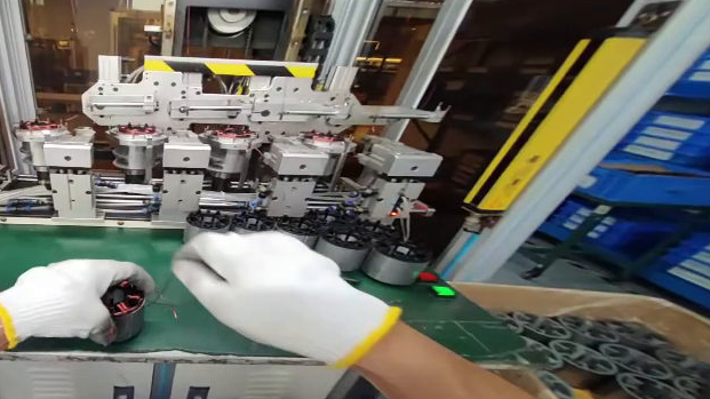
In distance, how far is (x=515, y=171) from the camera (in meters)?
0.600

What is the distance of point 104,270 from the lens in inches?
9.63

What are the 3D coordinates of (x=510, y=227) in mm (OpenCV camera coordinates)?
(188, 56, 666)

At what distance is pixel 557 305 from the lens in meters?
0.785

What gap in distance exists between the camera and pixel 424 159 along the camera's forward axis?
593 mm

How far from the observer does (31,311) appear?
7.03 inches

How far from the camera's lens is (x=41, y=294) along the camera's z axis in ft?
0.621

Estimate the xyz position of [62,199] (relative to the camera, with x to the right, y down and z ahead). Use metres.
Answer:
(-0.369, -0.008, 0.386)

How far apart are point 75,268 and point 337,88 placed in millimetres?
671

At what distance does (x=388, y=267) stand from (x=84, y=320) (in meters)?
0.400

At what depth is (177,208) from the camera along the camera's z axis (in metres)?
0.475

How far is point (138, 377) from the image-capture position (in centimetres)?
60.3

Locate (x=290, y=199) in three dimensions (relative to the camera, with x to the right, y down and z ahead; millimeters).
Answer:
(-81, -2, 539)

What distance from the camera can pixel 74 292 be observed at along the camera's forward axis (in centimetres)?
20.5

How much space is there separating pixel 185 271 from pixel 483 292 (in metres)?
0.603
